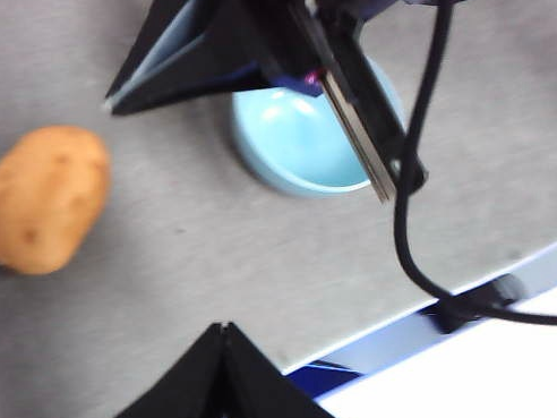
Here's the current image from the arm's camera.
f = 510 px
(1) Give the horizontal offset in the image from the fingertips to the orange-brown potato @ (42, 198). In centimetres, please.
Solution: left: 9.7 centimetres
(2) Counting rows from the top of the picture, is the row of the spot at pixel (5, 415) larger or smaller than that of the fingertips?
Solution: larger
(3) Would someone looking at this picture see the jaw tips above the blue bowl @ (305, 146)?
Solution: no
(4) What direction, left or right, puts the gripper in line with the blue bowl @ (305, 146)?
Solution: right
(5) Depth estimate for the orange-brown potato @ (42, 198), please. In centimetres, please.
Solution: about 27.6 centimetres
